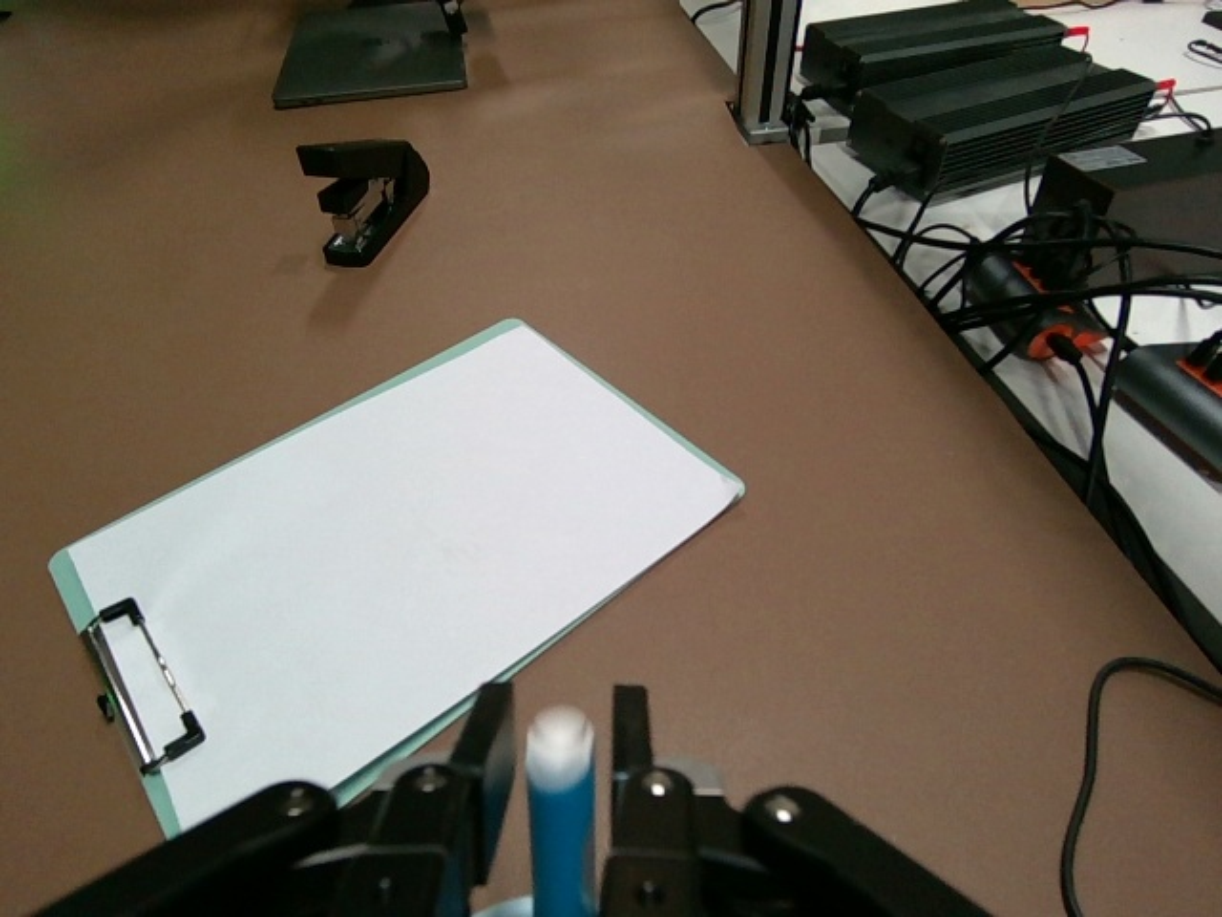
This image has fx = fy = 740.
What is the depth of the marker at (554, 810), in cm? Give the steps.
Physical size ~ 1.4 cm
Edge pixels: (529, 810), (594, 810)
Size in pixels = 594 - 529 = 65 px
Depth = focal length * physical size / size in pixels = 740 * 1.4 / 65 = 15.9 cm
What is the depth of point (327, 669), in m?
0.338
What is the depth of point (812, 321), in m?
0.515
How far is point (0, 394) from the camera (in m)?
0.486
